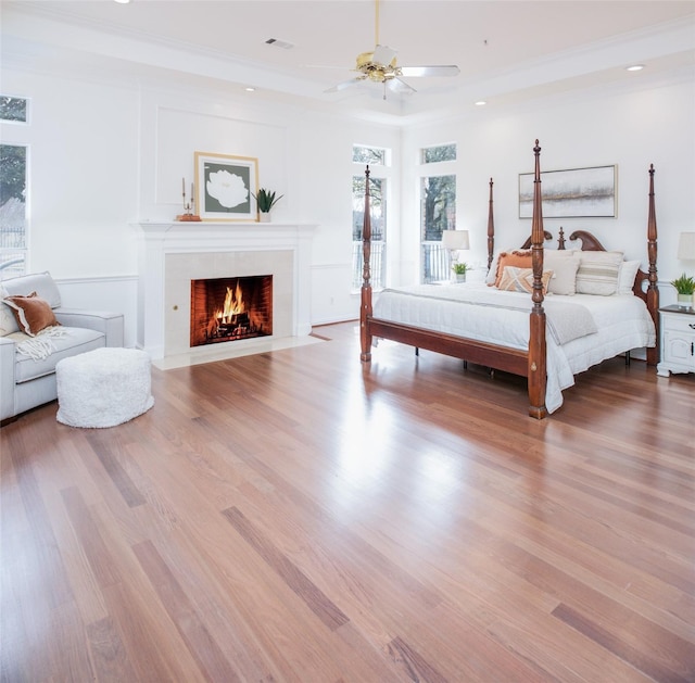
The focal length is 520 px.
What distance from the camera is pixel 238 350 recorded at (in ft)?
19.7

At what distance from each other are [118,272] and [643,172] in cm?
561

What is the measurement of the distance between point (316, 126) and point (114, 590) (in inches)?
250

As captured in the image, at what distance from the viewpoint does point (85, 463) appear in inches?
121

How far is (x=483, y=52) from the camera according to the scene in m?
5.13

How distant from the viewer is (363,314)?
5.48 m

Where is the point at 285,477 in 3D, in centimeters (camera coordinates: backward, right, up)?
(-288, -35, -76)

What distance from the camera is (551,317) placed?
3.93 m

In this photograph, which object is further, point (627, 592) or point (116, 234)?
point (116, 234)

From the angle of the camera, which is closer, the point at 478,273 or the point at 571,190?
the point at 571,190

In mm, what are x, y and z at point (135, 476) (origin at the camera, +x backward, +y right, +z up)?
(-2898, -1188, -754)

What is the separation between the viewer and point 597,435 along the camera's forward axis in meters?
3.46

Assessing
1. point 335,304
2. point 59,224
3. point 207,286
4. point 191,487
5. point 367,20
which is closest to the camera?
point 191,487

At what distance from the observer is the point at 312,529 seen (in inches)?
93.6

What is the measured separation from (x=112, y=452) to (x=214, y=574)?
59.7 inches

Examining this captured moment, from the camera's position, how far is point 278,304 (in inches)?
261

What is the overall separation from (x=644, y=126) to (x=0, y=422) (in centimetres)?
633

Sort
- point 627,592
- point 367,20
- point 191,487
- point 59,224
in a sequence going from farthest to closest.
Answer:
point 59,224 > point 367,20 > point 191,487 > point 627,592

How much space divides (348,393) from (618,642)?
290 centimetres

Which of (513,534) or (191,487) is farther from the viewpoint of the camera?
(191,487)

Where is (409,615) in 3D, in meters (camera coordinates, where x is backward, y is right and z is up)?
(-1.83, 0.22, -0.97)

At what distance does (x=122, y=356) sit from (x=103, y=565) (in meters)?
2.05

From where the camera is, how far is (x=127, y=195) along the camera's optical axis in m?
5.54
